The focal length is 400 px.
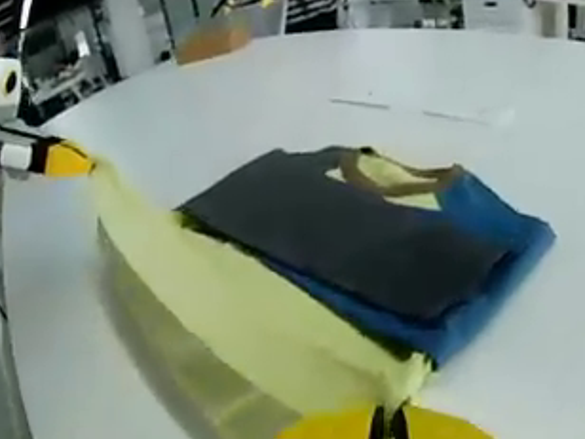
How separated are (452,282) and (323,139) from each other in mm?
306

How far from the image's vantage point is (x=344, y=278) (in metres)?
0.28

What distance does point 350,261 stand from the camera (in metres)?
0.29

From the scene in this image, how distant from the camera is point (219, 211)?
1.279ft

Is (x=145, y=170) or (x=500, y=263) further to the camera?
(x=145, y=170)

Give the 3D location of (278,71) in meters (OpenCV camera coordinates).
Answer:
(-0.044, -0.349, 0.914)

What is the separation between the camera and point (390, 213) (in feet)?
1.07

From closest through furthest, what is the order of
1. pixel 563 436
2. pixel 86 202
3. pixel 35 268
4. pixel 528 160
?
pixel 563 436
pixel 528 160
pixel 35 268
pixel 86 202

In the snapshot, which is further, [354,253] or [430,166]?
[430,166]

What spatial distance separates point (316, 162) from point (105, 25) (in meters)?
5.66

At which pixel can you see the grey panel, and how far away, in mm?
[346,229], 324 mm

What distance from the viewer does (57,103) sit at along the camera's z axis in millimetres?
4735

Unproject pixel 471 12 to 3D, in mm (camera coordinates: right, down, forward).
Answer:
(1015, -1253, 2000)

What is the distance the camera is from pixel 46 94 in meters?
4.65

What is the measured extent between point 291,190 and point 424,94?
30.3 centimetres

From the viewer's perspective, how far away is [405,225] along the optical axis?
0.31m

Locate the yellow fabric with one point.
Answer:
[232,295]

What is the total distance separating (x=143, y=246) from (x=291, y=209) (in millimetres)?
147

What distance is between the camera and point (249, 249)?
0.34 m
